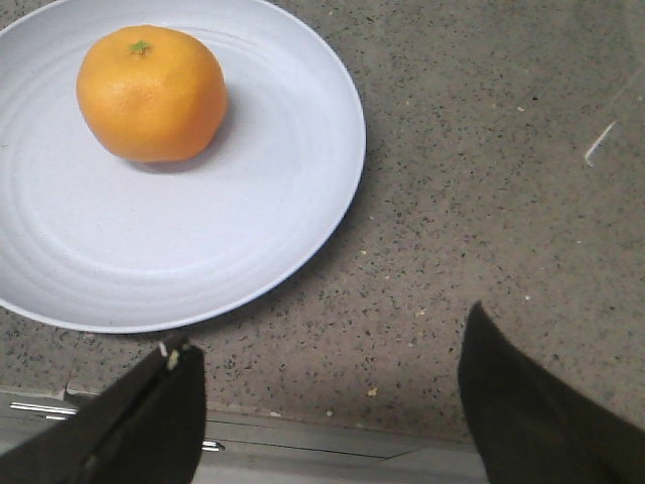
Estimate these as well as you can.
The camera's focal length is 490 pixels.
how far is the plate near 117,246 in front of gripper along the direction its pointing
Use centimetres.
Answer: 14.3
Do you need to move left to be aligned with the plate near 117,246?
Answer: Yes
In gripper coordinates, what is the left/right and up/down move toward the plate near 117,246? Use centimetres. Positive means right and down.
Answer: (-11.0, 2.9)
